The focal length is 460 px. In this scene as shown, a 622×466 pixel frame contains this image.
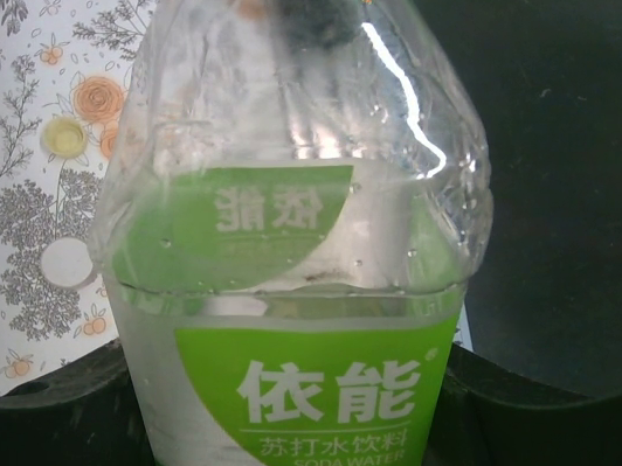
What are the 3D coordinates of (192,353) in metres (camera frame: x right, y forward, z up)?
(-0.017, 0.066, -0.018)

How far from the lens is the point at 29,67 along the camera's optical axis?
1.155 ft

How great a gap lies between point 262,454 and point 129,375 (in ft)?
0.092

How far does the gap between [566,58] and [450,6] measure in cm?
12.7

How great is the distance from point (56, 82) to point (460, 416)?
39.1 centimetres

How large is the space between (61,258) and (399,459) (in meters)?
0.325

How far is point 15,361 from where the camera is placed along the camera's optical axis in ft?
1.026

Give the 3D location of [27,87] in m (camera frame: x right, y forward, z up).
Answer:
(-0.224, 0.349, 0.116)

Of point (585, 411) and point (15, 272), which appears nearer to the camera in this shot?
point (585, 411)

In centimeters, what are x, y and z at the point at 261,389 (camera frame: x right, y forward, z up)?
(-0.7, 6.6, -2.3)

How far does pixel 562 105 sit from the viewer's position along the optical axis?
1.496 ft

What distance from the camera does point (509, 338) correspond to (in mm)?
400

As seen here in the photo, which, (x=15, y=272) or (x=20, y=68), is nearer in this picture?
(x=15, y=272)

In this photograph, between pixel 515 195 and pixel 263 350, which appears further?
pixel 515 195

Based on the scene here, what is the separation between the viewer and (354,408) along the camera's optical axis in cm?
6.8

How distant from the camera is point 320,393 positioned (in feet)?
0.218

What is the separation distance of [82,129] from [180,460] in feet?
1.120

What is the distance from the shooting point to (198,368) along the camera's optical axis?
0.217 ft

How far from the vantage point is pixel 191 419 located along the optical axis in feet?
0.230

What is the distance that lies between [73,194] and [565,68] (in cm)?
46.7

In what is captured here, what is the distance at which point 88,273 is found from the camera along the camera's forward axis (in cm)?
33.4

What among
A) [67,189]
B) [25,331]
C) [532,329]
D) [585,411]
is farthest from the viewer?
[532,329]

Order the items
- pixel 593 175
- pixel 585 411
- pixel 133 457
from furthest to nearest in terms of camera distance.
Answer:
1. pixel 593 175
2. pixel 133 457
3. pixel 585 411
